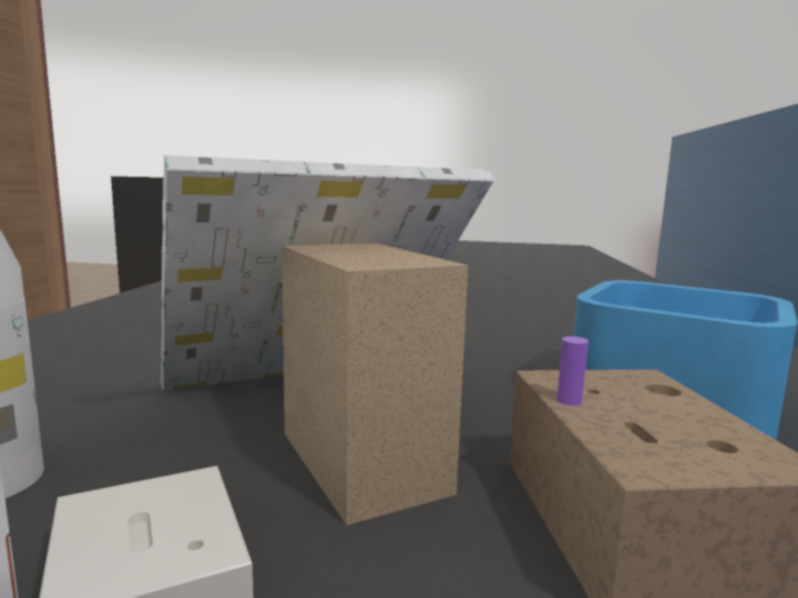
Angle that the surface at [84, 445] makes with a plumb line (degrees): 90
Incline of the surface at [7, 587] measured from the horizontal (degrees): 90
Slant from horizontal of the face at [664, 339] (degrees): 90
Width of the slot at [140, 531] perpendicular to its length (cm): 0.7
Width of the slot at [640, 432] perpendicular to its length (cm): 0.6
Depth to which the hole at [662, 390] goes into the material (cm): 0.4
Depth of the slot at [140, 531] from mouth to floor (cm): 0.3
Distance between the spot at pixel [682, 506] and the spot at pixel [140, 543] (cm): 16.7
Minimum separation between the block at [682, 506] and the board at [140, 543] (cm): 10.7
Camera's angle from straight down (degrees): 78
